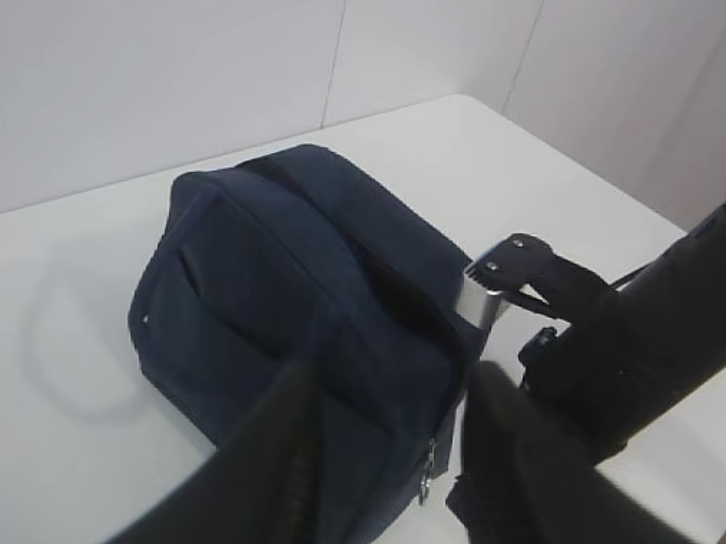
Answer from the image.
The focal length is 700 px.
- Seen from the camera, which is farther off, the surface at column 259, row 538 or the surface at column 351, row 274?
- The surface at column 351, row 274.
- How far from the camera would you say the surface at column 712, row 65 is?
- ~139.5 cm.
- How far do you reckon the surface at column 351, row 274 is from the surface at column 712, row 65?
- ~129.4 cm.
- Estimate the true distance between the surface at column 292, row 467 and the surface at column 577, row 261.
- ~71.4 cm.
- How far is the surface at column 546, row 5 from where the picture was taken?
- ~93.7 cm.
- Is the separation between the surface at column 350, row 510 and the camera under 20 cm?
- No.
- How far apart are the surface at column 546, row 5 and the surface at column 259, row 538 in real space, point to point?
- ~98.4 cm.
